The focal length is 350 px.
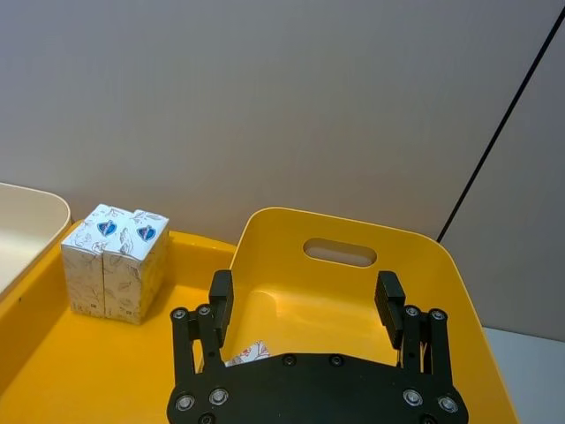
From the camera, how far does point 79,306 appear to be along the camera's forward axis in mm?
339

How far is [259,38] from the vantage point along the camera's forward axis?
26.5cm

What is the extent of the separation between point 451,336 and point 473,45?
0.781 ft

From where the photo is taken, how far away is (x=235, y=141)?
0.320m

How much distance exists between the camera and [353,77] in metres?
0.274

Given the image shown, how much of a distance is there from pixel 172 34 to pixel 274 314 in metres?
0.293

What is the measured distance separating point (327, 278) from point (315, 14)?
267 mm

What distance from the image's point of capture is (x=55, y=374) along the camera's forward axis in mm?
302

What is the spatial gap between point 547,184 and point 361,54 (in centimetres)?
20.4

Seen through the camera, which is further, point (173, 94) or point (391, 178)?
point (391, 178)

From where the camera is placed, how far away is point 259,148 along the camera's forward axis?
12.66 inches

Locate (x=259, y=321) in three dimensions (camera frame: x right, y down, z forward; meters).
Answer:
(-0.027, 0.121, 0.380)

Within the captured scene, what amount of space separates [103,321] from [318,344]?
22.2cm

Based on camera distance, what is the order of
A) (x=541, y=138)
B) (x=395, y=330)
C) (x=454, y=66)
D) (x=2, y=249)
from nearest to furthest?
(x=395, y=330) < (x=454, y=66) < (x=541, y=138) < (x=2, y=249)

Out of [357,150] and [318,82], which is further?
[357,150]

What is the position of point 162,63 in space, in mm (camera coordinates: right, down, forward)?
(-100, -123, 284)

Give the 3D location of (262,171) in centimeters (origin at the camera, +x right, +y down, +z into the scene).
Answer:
(-2.1, -3.9, 33.6)

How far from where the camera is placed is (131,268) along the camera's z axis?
299 mm

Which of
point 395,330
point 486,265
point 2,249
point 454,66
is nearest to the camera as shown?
point 395,330

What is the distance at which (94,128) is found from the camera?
329mm

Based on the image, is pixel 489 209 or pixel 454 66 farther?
pixel 489 209

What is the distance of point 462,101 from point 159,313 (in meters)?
0.348

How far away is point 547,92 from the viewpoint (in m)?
0.261
